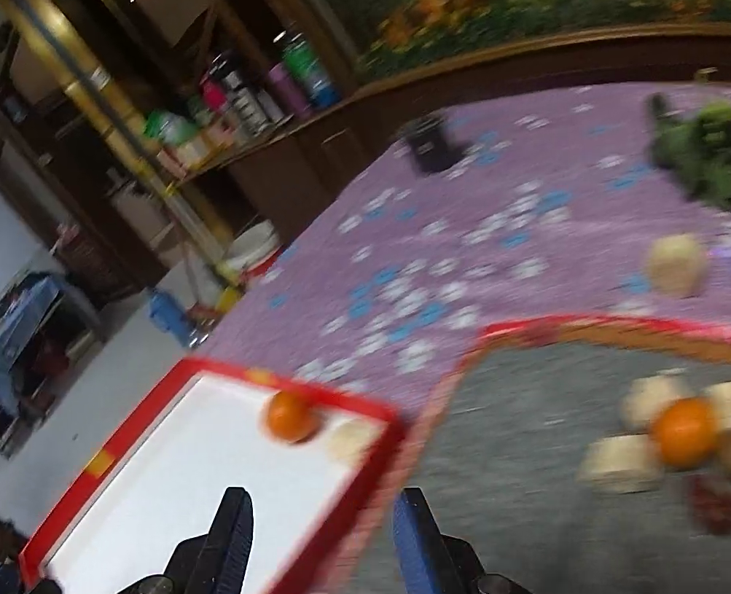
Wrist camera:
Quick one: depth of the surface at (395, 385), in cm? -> 29.2
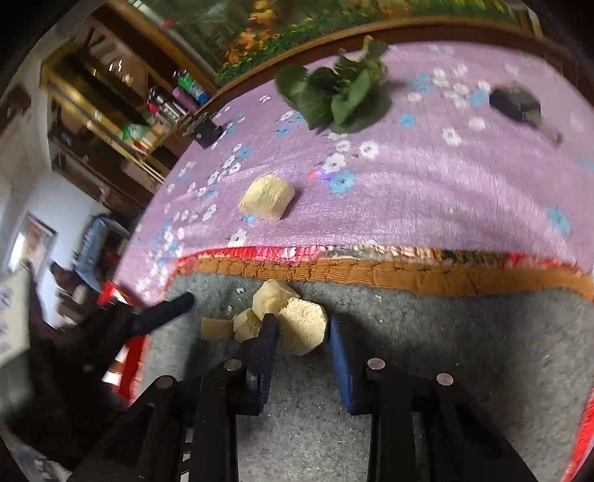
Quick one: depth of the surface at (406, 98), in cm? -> 18.9
